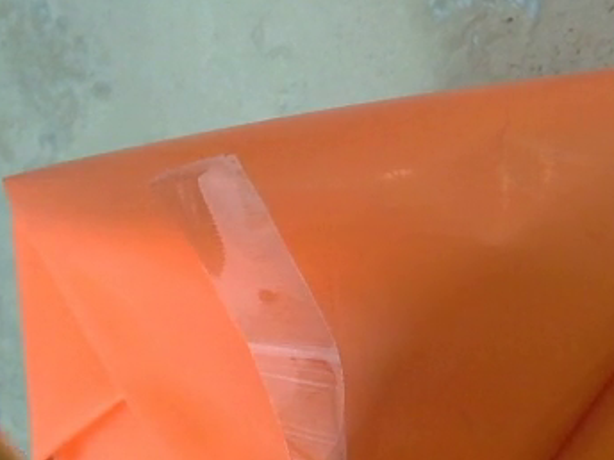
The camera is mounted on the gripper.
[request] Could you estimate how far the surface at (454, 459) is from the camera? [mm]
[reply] 76
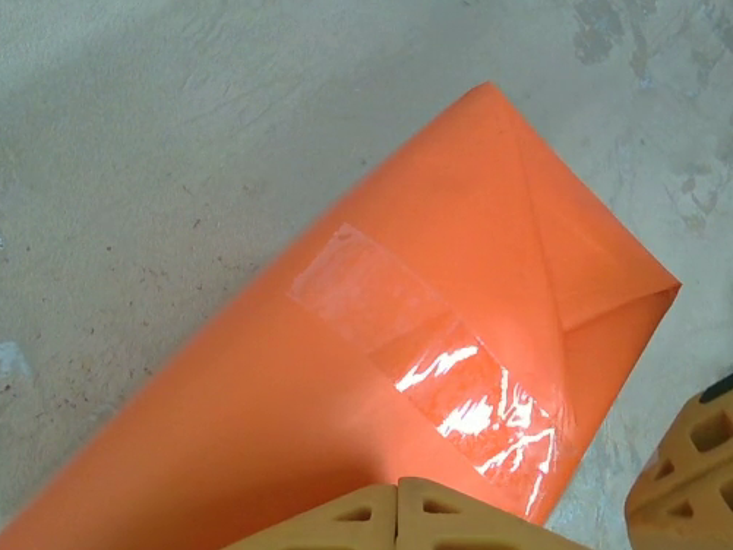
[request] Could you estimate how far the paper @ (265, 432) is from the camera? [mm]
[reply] 85
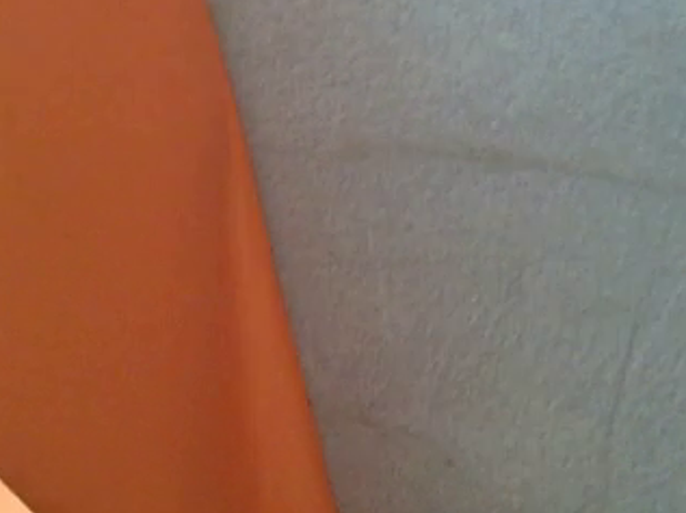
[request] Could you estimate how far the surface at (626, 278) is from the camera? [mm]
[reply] 86
